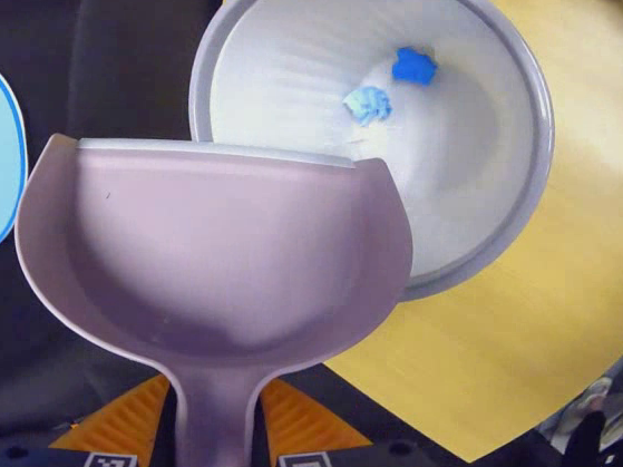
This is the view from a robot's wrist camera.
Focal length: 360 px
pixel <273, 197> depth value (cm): 16.5
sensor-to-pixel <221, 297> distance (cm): 14.7
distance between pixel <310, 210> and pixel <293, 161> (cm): 2.8
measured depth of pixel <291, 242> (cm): 16.2
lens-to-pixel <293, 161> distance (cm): 16.8
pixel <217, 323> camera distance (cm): 14.3
